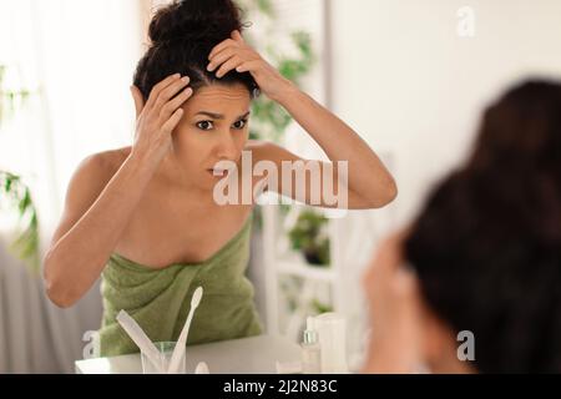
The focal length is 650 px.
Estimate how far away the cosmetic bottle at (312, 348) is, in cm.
79.4
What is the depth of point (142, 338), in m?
0.771
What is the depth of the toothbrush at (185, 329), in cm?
76.3
